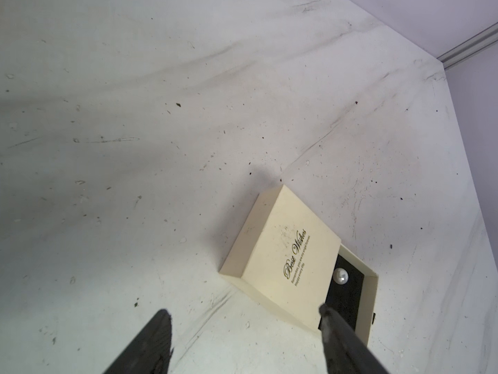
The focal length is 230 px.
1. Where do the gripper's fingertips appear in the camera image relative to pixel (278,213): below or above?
below
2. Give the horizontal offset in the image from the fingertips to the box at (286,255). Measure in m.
right: 0.028
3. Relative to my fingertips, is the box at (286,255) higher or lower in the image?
higher
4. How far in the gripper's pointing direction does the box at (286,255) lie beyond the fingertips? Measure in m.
0.077
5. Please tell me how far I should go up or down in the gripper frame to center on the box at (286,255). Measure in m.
down: 0.035
